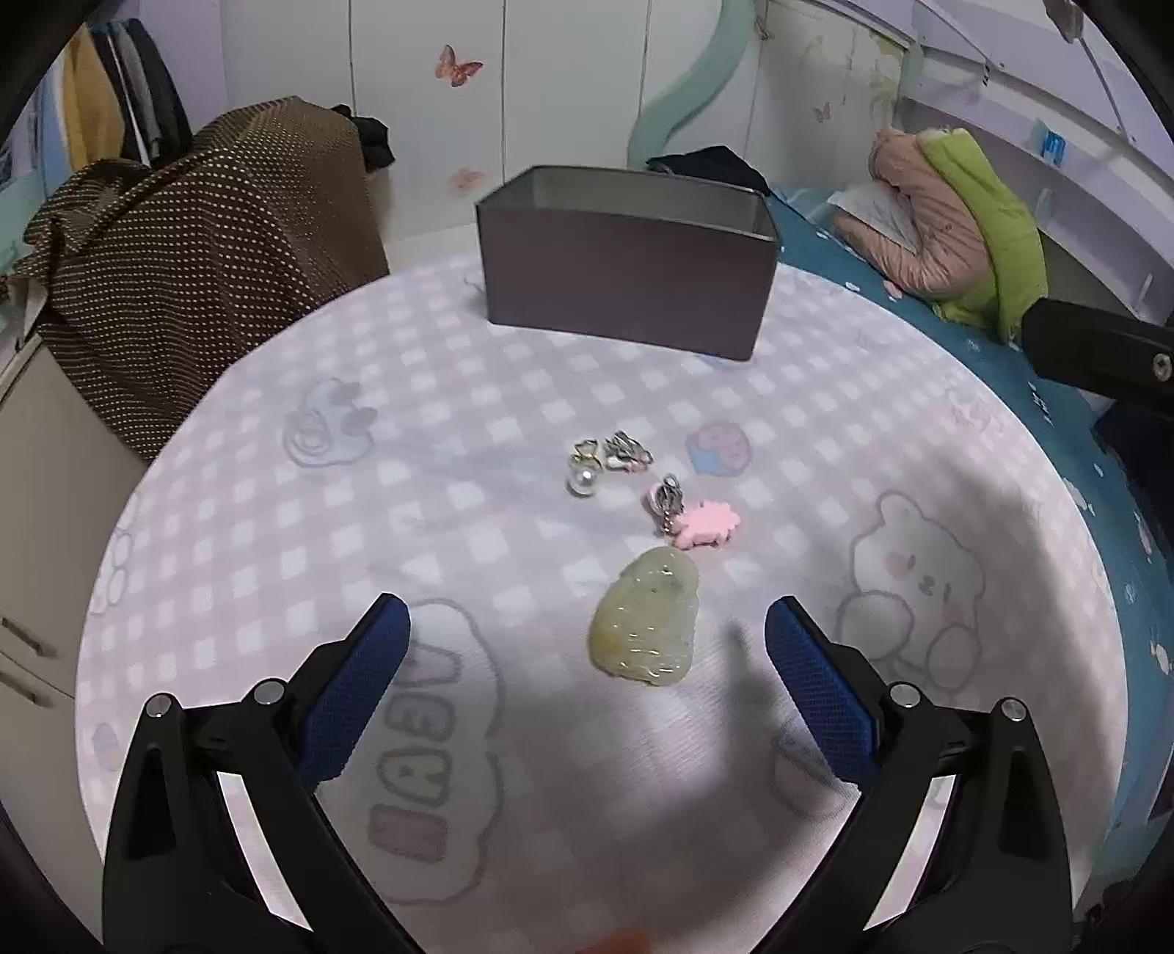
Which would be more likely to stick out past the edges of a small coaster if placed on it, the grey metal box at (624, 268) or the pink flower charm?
the grey metal box
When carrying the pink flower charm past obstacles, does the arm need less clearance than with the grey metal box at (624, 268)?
yes
